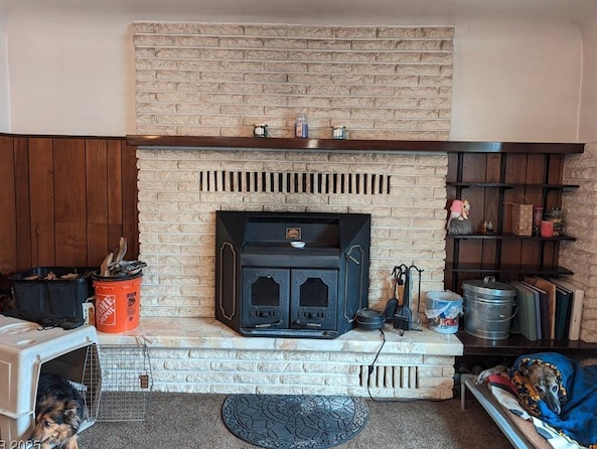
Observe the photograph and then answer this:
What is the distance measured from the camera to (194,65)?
2.92 meters

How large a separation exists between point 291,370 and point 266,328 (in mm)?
319

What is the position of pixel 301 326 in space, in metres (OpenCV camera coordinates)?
(0.02, 0.64, 2.77)

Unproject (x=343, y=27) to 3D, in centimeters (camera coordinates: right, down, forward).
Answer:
(30, -129, 289)

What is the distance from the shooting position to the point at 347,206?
2.99 m

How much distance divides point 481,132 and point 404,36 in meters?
0.84

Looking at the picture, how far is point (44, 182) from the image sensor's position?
3.13m

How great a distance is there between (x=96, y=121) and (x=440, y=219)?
8.09 feet

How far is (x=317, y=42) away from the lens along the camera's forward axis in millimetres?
2902

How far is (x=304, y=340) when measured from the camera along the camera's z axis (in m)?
2.73

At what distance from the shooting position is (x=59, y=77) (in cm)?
304

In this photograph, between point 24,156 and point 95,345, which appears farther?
point 24,156

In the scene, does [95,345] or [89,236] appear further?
[89,236]

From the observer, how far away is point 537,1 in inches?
99.9

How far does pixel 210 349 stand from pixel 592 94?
2.94 meters

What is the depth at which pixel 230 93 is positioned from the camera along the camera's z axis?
294 centimetres

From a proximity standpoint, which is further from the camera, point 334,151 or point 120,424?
point 334,151

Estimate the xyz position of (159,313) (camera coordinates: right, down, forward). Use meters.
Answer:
(-0.95, 0.61, 3.06)

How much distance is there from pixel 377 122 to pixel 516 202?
1.15 meters

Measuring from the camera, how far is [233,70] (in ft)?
9.60

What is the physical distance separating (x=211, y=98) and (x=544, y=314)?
258 centimetres
